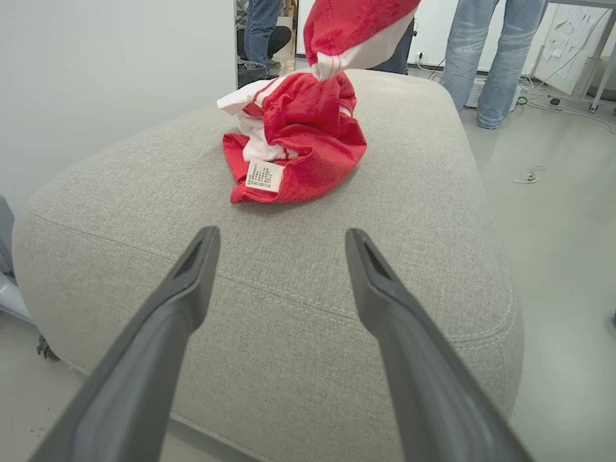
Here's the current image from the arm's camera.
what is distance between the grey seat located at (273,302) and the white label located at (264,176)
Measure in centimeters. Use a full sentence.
Measured in 3D, the distance from the grey seat located at (273,302) to the white label located at (264,176) is 10.8 cm.
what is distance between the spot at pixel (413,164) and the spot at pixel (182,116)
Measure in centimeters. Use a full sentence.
Measured in 3D, the distance from the spot at pixel (413,164) to the spot at pixel (182,116) is 36.9 cm.
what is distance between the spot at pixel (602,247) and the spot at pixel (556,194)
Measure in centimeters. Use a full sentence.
Measured in 3D, the distance from the spot at pixel (602,247) to the spot at pixel (556,194) is 32.6 cm.
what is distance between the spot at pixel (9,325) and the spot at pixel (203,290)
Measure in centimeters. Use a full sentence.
Measured in 3D, the distance from the spot at pixel (9,325) to the spot at pixel (203,290) is 70.7 cm.
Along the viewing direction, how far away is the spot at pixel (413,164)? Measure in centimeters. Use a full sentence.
The estimated depth of the spot at pixel (413,164) from the camera is 39.7 cm.
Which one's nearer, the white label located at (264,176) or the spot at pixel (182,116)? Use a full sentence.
Of the white label located at (264,176) and the spot at pixel (182,116), the camera is closer to the white label located at (264,176).
